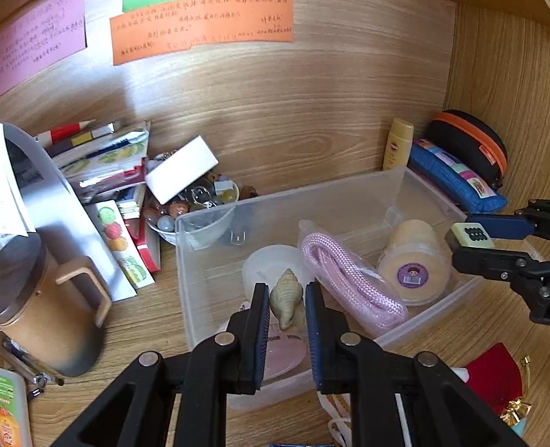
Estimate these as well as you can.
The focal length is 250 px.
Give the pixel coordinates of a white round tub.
(x=273, y=263)

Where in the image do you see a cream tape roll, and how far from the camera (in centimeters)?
(x=415, y=274), 19.0 cm

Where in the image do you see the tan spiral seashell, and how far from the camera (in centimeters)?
(x=286, y=302), 11.3 cm

